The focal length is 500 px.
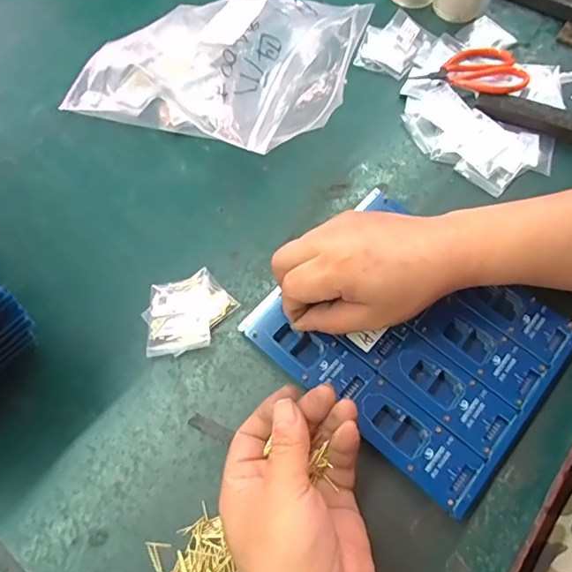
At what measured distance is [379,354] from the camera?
1.156ft

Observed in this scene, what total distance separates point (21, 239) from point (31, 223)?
1.5 cm

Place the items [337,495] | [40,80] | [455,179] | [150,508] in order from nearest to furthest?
[337,495]
[150,508]
[455,179]
[40,80]

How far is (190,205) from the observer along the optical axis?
0.427 metres

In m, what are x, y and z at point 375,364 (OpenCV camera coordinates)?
(0.064, 0.055, 0.349)

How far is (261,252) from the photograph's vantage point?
0.406 metres

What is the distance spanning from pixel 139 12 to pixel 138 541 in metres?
0.501

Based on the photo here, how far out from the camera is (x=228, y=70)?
0.355 m

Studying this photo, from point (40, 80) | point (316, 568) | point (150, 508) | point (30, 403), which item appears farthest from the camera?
point (40, 80)

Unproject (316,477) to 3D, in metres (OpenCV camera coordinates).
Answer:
(0.020, 0.114, 0.302)

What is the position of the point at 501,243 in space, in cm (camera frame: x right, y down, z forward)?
(13.8, -2.7, 30.6)

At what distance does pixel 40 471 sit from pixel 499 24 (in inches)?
23.21

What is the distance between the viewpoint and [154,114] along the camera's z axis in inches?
18.00

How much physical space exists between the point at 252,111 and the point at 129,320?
17.8cm

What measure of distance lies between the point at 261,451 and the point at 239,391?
6.2 centimetres

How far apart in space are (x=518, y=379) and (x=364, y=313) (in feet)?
0.406

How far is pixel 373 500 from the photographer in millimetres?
326

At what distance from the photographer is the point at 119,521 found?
329 mm

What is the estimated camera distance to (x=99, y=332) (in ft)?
1.273

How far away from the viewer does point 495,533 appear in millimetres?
311

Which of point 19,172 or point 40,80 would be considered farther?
point 40,80

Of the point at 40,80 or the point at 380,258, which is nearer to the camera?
the point at 380,258

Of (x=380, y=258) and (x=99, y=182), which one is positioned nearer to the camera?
(x=380, y=258)
